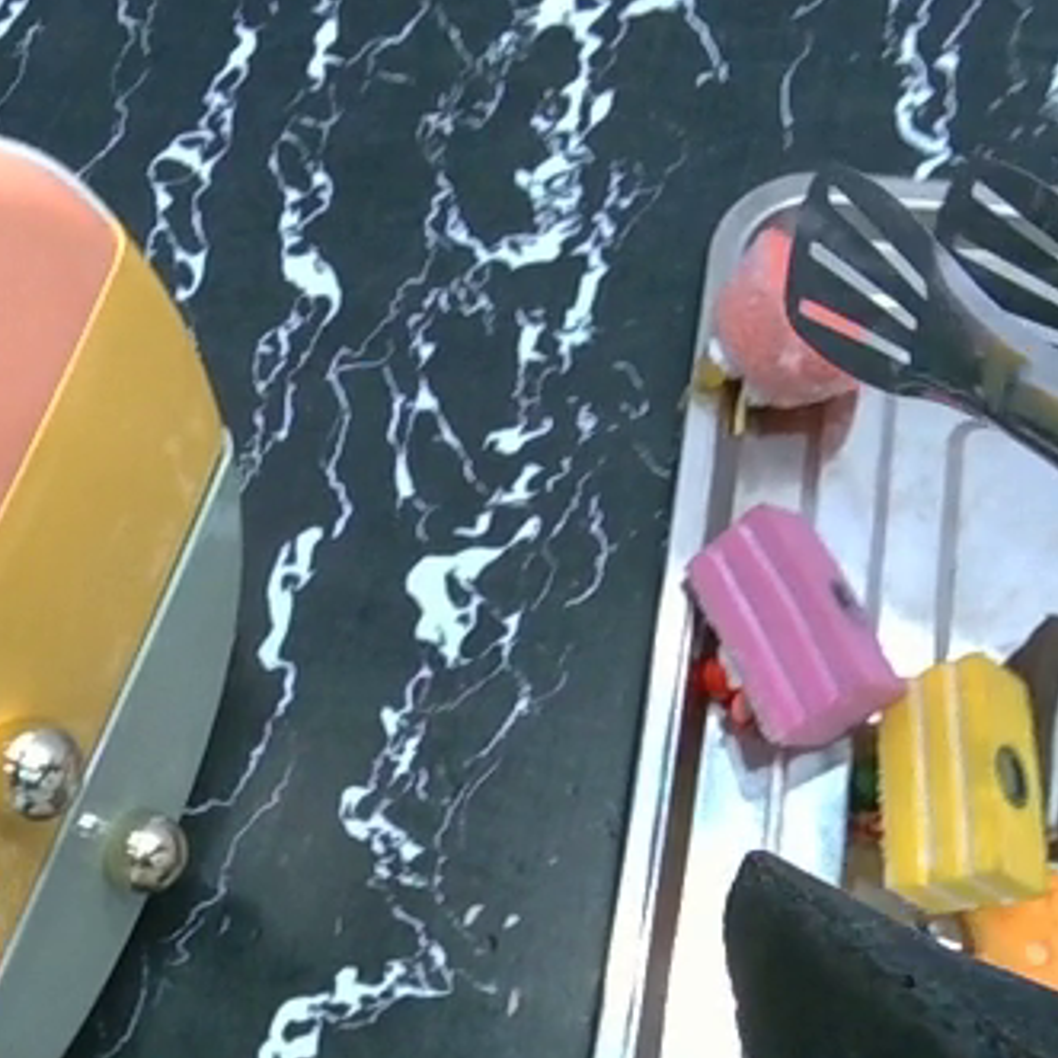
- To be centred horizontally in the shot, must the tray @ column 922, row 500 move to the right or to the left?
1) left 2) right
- 1
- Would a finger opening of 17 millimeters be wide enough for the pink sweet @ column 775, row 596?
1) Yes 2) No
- 2
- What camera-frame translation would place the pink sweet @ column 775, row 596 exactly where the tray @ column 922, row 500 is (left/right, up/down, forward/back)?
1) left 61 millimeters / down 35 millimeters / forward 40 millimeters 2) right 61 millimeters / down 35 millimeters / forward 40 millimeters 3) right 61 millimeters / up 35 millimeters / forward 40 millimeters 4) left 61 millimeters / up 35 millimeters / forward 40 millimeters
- 3
